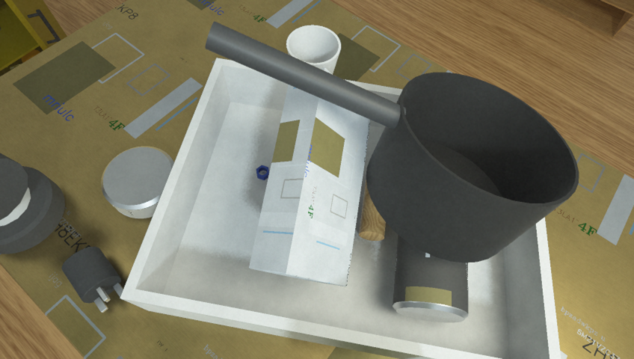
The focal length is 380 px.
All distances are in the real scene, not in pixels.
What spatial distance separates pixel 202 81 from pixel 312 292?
34.4 cm

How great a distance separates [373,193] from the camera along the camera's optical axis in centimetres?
37.6

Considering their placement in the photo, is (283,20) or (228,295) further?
(283,20)

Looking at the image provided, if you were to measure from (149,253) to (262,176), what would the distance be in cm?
16.4

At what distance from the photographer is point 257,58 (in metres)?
0.29

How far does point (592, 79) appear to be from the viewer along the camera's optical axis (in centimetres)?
166.2

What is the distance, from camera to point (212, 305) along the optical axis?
34.5 cm

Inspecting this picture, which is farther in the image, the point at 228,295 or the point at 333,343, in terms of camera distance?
the point at 228,295

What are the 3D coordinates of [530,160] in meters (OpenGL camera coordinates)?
(0.222, 0.020, -0.395)

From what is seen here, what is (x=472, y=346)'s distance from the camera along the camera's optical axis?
0.41 metres

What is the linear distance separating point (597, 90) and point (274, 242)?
6.115 feet

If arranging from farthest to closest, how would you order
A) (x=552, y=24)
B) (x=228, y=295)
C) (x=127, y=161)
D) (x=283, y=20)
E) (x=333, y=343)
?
1. (x=552, y=24)
2. (x=283, y=20)
3. (x=127, y=161)
4. (x=228, y=295)
5. (x=333, y=343)

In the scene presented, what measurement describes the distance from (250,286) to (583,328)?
1.237ft

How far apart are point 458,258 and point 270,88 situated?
0.31m

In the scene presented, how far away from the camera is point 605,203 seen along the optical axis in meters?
0.50

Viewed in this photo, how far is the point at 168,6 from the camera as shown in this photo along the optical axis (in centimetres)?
62.7

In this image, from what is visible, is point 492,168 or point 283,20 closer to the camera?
point 492,168

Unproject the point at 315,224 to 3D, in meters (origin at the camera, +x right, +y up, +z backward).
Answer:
(-0.001, -0.039, -0.327)

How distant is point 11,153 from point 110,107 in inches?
5.15

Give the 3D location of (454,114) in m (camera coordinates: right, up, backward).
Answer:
(0.155, 0.074, -0.429)

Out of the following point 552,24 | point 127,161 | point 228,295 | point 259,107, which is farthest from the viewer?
point 552,24

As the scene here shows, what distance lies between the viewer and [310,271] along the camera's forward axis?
1.045ft

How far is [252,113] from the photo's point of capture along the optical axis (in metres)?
0.53
